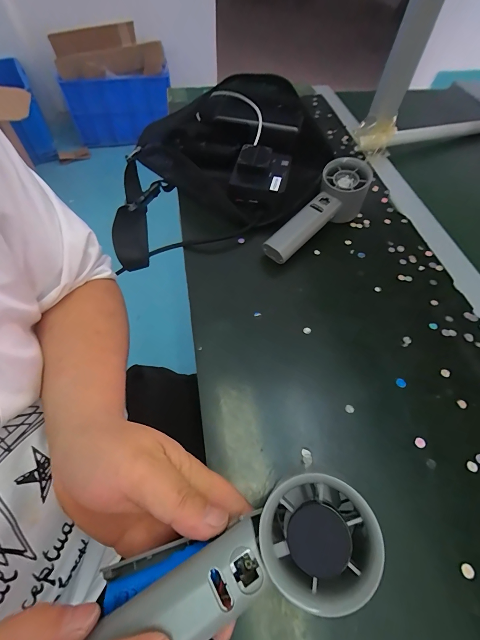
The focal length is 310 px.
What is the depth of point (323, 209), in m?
0.335
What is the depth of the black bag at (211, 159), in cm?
41.4
